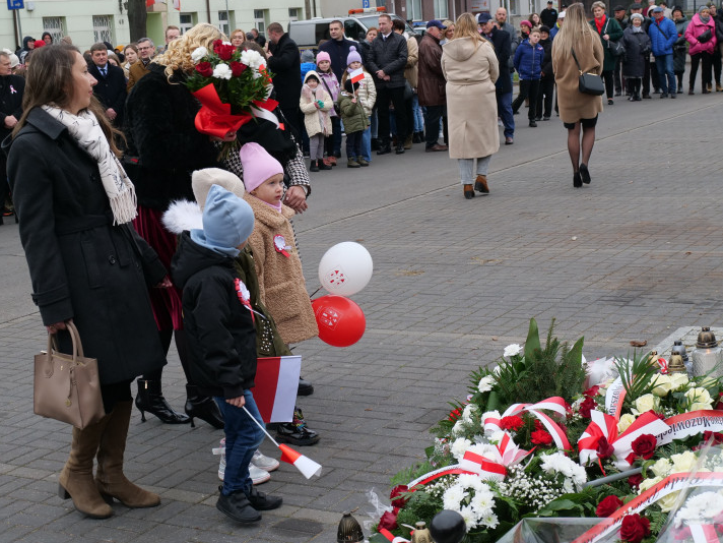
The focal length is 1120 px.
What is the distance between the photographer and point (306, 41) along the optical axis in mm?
28919

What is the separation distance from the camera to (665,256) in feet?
30.2

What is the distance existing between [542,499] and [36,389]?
85.1 inches

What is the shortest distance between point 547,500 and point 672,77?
2272cm

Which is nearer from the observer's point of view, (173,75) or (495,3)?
(173,75)

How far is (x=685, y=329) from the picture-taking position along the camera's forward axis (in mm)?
6800

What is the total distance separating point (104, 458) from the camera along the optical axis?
4.98 m

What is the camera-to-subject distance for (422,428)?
5.64 m

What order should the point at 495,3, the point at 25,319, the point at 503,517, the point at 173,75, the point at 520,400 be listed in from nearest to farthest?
the point at 503,517, the point at 520,400, the point at 173,75, the point at 25,319, the point at 495,3

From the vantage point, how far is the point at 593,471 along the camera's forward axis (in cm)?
396

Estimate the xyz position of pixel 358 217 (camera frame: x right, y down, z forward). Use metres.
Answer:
(-0.03, -0.61, 12.58)

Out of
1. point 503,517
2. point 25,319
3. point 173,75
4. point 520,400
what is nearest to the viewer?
point 503,517

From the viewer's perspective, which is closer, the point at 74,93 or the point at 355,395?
the point at 74,93

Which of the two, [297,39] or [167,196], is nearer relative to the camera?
[167,196]

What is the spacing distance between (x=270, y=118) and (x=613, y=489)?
3033 millimetres

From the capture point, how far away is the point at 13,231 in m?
13.5

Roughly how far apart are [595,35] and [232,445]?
948 cm

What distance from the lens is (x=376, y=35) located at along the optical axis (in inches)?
752

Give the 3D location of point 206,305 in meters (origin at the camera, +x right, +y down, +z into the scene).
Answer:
(-0.62, 0.14, 4.50)

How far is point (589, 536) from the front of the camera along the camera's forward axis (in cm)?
339

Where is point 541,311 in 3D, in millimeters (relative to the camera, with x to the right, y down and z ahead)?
(1244, 277, 7701)

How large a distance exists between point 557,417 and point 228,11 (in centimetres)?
4392

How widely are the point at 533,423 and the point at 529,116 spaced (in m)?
17.7
